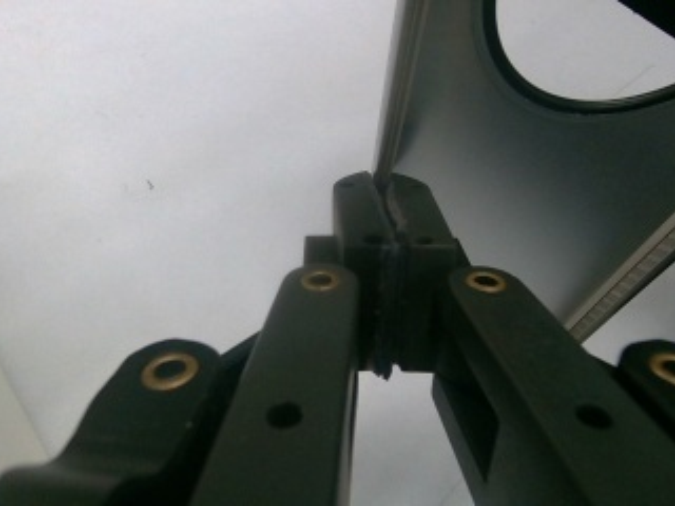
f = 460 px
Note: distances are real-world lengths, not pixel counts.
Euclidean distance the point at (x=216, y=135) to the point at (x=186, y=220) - 6.2 centimeters
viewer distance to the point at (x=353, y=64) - 32.8 centimeters
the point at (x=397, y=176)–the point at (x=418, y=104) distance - 2.1 centimeters
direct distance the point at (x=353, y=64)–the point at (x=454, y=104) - 23.6 centimeters
